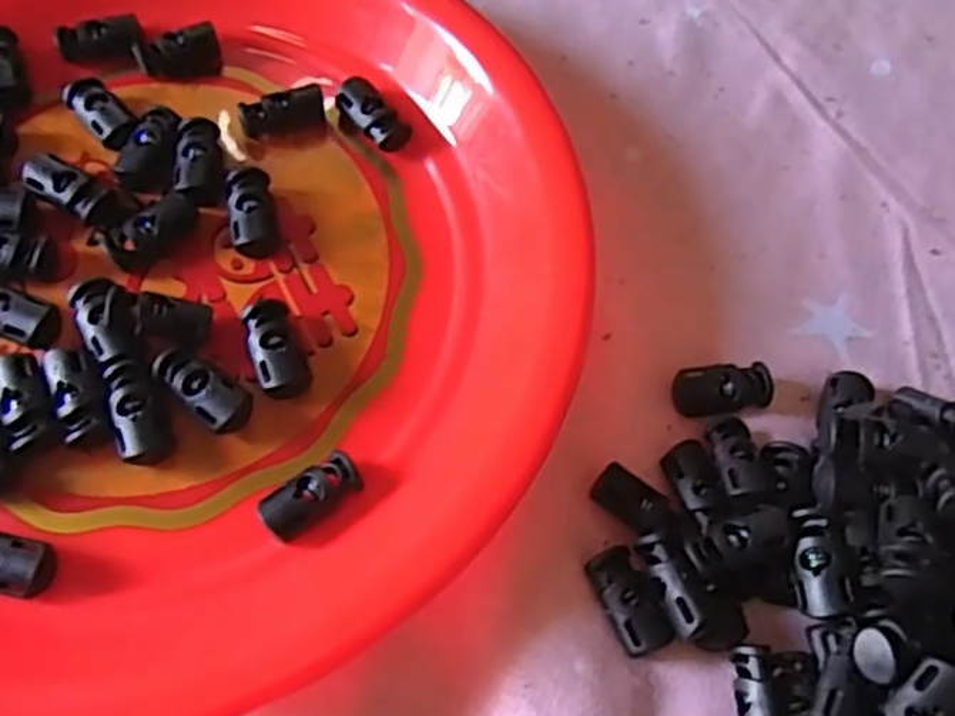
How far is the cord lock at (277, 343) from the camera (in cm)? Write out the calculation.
Opposite edges: (259, 299), (292, 397)
Actual span ≈ 2.9 cm
Span in pixels = √((292 − 259)² + (397 − 299)²) = 103 px
Focal length ≈ 870 px
Distance = focal length × actual span ÷ span in pixels = 870 × 2.9 ÷ 103 = 24.5 cm
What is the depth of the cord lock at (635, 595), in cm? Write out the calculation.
Opposite edges: (605, 548), (656, 650)
Actual span ≈ 3.0 cm
Span in pixels = √((656 − 605)² + (650 − 548)²) = 114 px
Distance = focal length × actual span ÷ span in pixels = 870 × 3.0 ÷ 114 = 22.9 cm
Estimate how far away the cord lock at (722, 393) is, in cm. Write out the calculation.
Opposite edges: (671, 396), (773, 382)
Actual span ≈ 3.0 cm
Span in pixels = √((773 − 671)² + (396 − 382)²) = 103 px
Distance = focal length × actual span ÷ span in pixels = 870 × 3.0 ÷ 103 = 25.3 cm
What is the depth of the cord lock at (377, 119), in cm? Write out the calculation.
Opposite edges: (340, 84), (400, 149)
Actual span ≈ 2.9 cm
Span in pixels = √((400 − 340)² + (149 − 84)²) = 88 px
Distance = focal length × actual span ÷ span in pixels = 870 × 2.9 ÷ 88 = 28.7 cm
